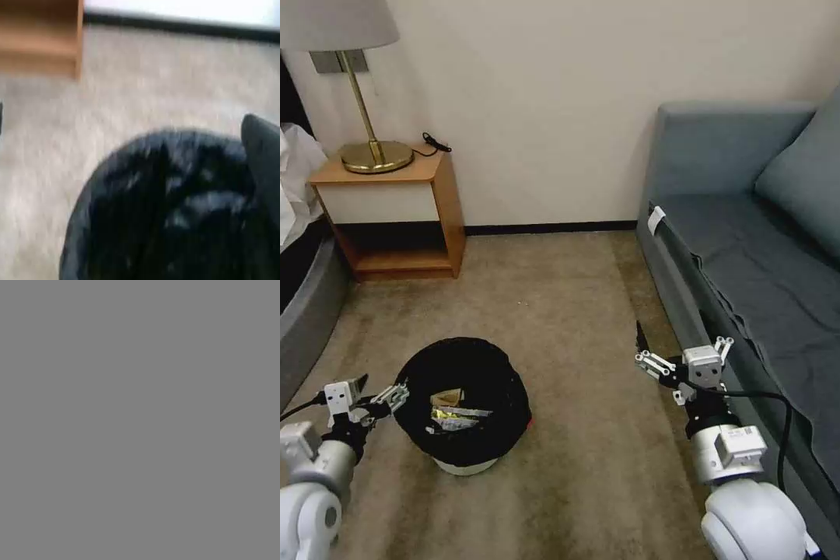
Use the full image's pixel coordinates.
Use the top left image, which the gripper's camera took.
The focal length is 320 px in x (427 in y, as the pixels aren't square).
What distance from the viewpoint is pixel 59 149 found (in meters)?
0.706

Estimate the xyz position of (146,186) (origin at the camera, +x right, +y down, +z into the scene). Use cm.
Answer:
(0.6, 3.4, 31.6)

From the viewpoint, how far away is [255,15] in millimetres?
1252

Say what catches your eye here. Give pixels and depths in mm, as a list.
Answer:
- bin (175, 215): 344 mm

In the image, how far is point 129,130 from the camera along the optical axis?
0.799 m

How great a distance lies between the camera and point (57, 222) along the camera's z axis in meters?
0.577

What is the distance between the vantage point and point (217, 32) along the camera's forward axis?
1.263 metres

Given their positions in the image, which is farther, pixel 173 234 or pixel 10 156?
pixel 10 156

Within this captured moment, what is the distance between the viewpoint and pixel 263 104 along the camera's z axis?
99.0 cm

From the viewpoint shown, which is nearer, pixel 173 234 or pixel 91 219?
pixel 91 219

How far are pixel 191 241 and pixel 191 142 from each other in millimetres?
92

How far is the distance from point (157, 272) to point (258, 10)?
1.085 meters

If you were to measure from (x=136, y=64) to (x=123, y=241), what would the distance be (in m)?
0.754

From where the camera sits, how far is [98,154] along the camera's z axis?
721mm

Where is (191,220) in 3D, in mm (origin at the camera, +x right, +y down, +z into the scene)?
(53, 64, 350)

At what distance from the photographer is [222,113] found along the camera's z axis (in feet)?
3.021

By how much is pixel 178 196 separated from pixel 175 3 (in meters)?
0.960

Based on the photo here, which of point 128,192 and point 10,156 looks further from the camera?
point 10,156
